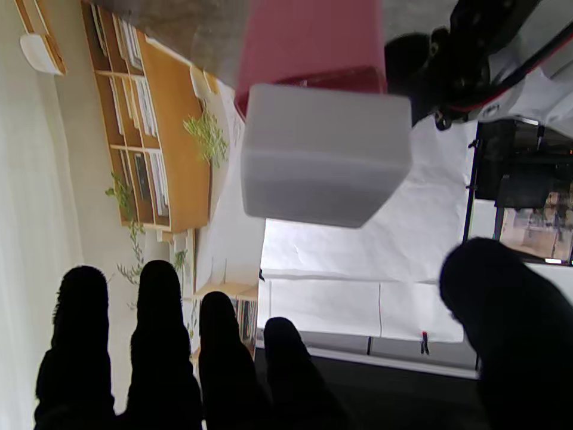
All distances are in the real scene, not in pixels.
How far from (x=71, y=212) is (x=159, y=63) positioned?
1.177ft

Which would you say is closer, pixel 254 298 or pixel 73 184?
pixel 73 184

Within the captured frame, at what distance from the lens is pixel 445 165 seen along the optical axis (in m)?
1.708

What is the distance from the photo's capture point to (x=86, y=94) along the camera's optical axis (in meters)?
0.414

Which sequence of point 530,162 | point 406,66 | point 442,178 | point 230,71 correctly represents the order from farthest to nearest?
point 530,162 → point 442,178 → point 230,71 → point 406,66

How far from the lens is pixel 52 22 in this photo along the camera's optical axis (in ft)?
1.268

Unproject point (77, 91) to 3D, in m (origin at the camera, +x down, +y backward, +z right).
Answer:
(-0.164, -0.401, -0.276)

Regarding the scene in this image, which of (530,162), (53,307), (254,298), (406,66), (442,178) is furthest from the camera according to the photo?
(530,162)

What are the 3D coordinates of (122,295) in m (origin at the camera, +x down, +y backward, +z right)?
(0.108, -0.415, -0.221)

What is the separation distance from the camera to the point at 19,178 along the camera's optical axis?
0.311 m

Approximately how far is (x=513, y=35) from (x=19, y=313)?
18.39 inches

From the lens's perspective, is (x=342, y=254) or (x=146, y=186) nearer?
(x=146, y=186)

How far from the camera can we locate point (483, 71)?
0.805ft

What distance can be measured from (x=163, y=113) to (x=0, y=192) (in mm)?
322

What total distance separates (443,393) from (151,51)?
4095 mm

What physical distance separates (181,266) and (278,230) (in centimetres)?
116.3

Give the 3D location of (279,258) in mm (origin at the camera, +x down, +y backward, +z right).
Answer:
(228, -1726, -44)

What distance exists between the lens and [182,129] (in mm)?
604

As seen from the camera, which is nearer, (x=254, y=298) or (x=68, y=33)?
(x=68, y=33)

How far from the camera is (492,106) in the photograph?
10.54 inches

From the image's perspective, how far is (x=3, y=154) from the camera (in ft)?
0.987

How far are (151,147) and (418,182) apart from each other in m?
1.486

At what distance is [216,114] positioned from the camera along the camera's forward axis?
2.428ft
